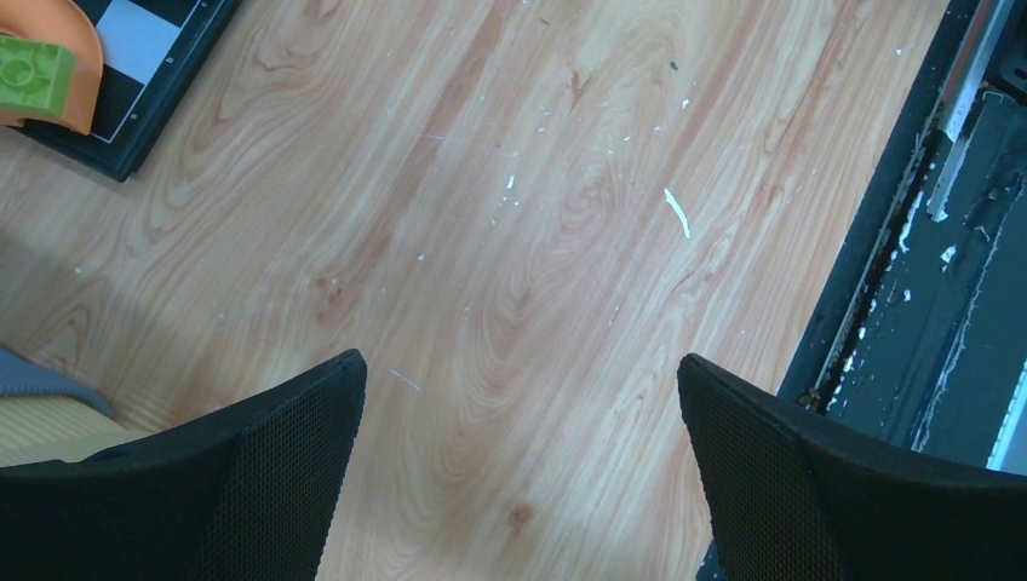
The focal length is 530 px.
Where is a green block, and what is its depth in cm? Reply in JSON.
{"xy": [36, 63], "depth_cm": 24.1}
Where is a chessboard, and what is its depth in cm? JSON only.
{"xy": [159, 33], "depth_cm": 27.5}
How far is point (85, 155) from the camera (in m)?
0.266
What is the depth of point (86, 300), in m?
0.281
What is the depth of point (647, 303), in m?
0.323
